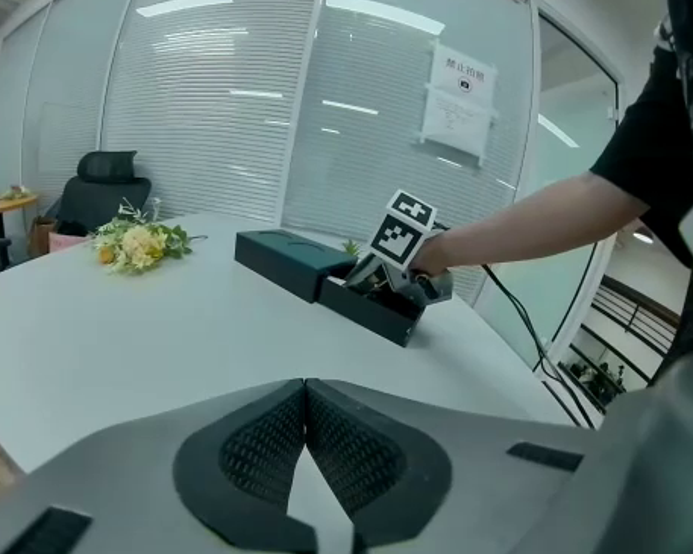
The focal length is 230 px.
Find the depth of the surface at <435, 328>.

About 0.44 meters from the camera.

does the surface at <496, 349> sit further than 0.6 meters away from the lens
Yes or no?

no

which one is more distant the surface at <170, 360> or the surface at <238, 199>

The farther one is the surface at <238, 199>.

